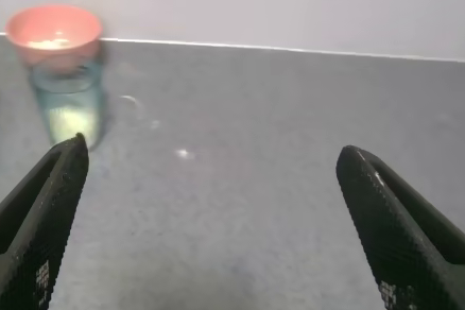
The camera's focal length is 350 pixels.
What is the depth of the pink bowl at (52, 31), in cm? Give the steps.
Real size ~ 14.5 cm
Edge pixels: (8, 38), (101, 30)
Size in the image = sqrt((101 - 8)**2 + (38 - 30)**2) = 93 px
Depth = focal length * real size / size in the image = 350 * 14.5 / 93 = 54.6 cm
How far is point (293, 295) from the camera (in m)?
0.375
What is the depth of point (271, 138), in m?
0.541
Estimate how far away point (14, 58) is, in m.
0.603
